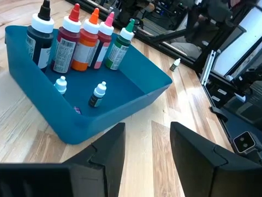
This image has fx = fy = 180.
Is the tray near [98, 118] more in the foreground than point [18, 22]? Yes.
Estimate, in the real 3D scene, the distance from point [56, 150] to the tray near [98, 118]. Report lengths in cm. 6.9 centimetres.
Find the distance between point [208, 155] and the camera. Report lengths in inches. 2.5 inches.
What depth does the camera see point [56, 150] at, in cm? 22.0 centimetres.
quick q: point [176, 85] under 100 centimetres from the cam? Yes.
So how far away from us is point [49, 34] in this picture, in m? 0.255 metres.
